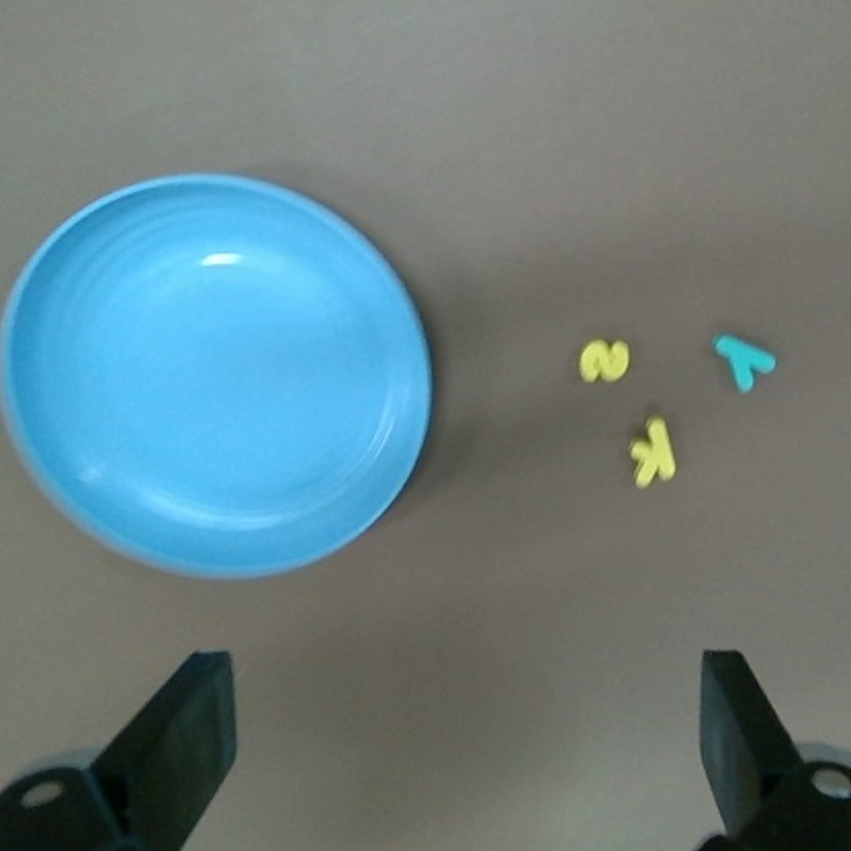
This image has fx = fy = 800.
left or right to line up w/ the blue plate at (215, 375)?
left
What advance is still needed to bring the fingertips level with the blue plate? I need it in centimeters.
23.1 centimetres
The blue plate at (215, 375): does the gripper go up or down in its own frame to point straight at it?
up
